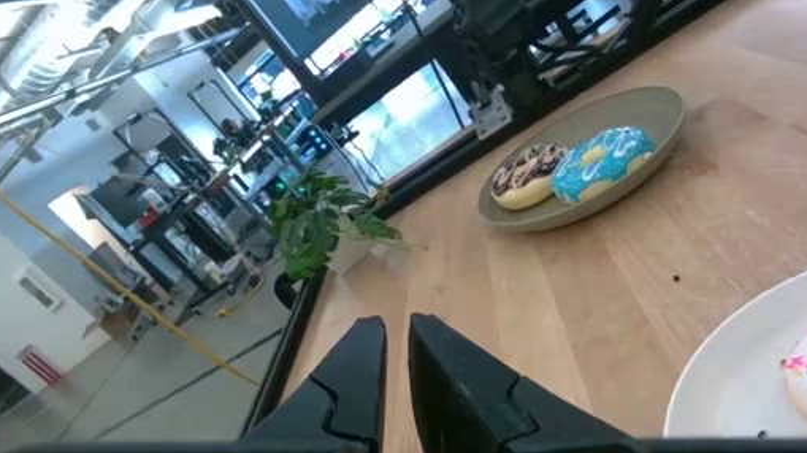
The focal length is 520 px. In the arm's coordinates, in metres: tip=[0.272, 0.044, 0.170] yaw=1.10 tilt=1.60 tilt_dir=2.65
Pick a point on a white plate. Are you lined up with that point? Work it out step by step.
White plate: pixel (728, 399)
Going straight down, the gripper lands: below the image
Error right in the image ≈ 0.072 m
Error up in the image ≈ 0.094 m
Image right, in the arm's axes = (cos(yaw), sin(yaw)) = (cos(1.10), sin(1.10)) = (0.454, 0.891)
Image up, in the arm's axes = (-sin(yaw), cos(yaw)) = (-0.891, 0.454)
Move = error right · image right + error up · image up = 0.072 · (0.454, 0.891) + 0.094 · (-0.891, 0.454) = (-0.051, 0.107) m
New position = tip + move = (0.272, 0.044) + (-0.051, 0.107) = (0.221, 0.151) m
Length of the move = √((-0.051)² + 0.107²) = 0.119 m
Lined up (within 0.02 m)? 0.119 ≥ 0.02, so no
